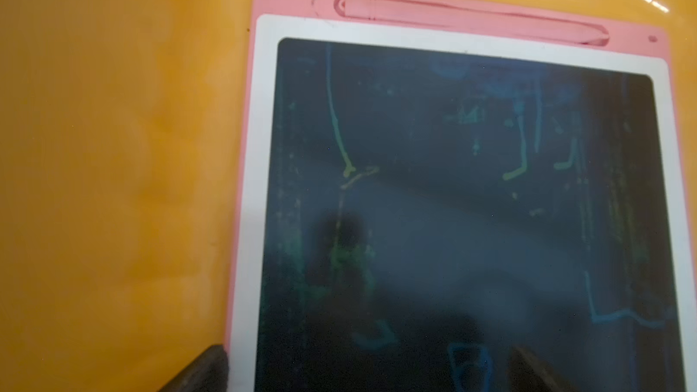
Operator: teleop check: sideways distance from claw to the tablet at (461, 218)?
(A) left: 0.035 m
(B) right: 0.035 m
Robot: (B)
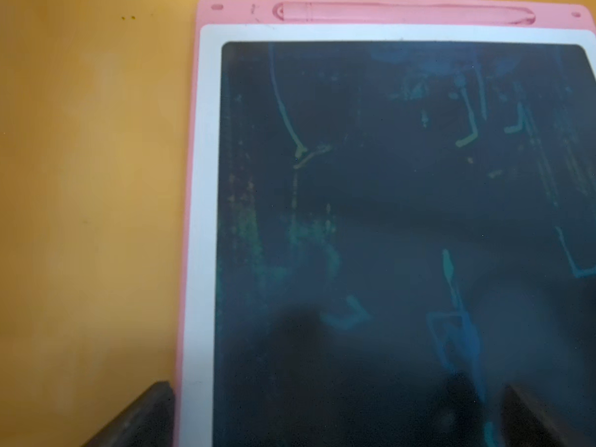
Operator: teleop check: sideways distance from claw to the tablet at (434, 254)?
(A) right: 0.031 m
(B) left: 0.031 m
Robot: (A)
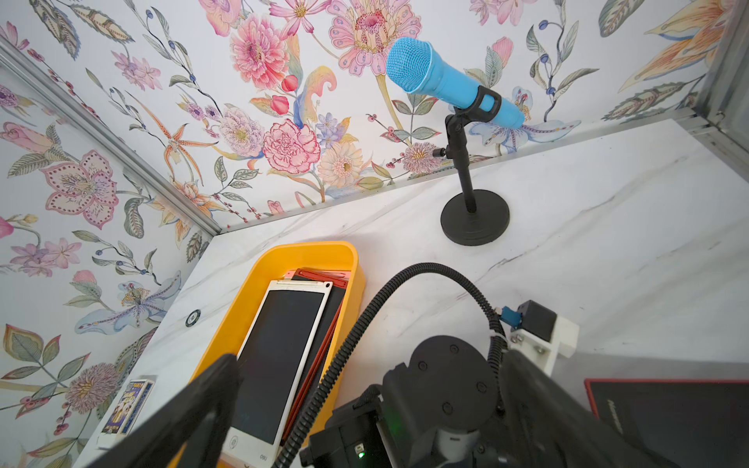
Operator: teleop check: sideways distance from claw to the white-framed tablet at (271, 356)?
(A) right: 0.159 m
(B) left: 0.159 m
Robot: (B)
